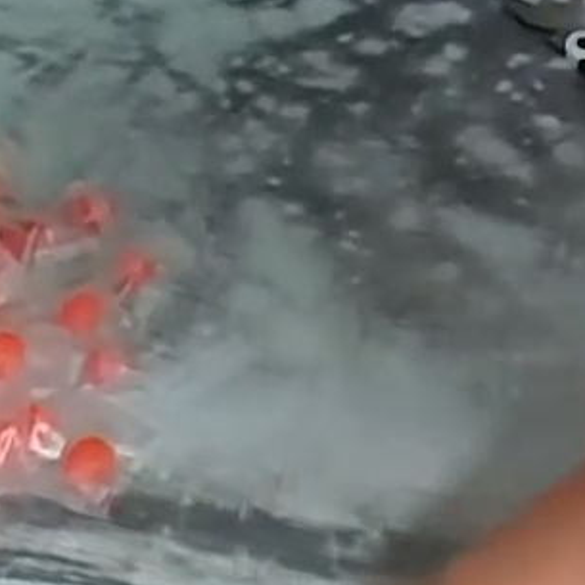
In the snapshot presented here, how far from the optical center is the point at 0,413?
1.521 ft

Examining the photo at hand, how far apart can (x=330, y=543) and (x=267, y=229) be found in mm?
178

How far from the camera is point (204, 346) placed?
515mm

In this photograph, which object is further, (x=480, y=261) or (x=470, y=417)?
(x=480, y=261)

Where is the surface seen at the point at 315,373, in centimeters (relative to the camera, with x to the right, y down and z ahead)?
(1.1, 3.7, 49.9)

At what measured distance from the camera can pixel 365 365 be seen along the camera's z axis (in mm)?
505

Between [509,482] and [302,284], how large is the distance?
0.145 m

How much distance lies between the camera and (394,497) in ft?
1.515

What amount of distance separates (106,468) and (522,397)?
7.34 inches

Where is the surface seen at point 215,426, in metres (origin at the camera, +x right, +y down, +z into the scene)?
(-0.033, 0.059, 0.487)

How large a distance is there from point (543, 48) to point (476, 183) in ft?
0.394

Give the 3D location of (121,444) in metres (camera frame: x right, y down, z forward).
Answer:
(-0.073, 0.065, 0.479)

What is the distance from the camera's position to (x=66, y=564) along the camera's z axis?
0.450m

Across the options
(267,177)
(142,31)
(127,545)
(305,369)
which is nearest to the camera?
(127,545)

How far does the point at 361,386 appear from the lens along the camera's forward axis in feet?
1.633

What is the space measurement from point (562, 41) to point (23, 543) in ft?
1.366

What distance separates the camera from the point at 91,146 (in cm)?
59.7

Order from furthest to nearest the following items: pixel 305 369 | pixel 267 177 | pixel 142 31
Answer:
1. pixel 142 31
2. pixel 267 177
3. pixel 305 369

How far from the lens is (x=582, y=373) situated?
0.501m

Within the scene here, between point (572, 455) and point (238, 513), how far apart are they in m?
0.147

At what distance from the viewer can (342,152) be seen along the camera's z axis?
595mm

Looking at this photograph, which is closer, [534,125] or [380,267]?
[380,267]

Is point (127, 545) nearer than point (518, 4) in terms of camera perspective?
Yes
